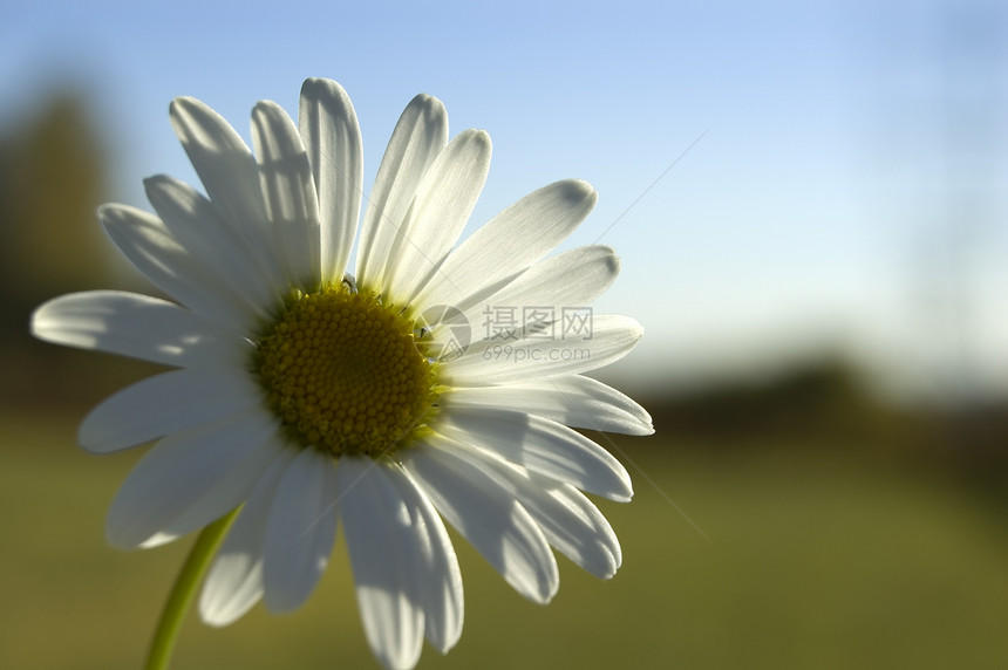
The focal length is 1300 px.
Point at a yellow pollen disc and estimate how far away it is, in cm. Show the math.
Position in the image: (346, 374)
Opposite edges: (273, 325), (419, 425)
Size in the image = sqrt((419 - 273)^2 + (425 - 325)^2) = 177 px
Physical size ≈ 1.5 cm
Depth = focal length * physical size / size in the image = 1300 * 1.5 / 177 = 11.0 cm
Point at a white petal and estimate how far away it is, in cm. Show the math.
Position in the image: (135, 328)
Opposite edges: (36, 309), (247, 349)
Size in the image = sqrt((247 - 36)^2 + (349 - 309)^2) = 215 px
Physical size ≈ 1.6 cm
Depth = focal length * physical size / size in the image = 1300 * 1.6 / 215 = 9.7 cm
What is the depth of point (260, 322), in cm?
10.7
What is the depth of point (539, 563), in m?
0.102
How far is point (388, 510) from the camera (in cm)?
10.2
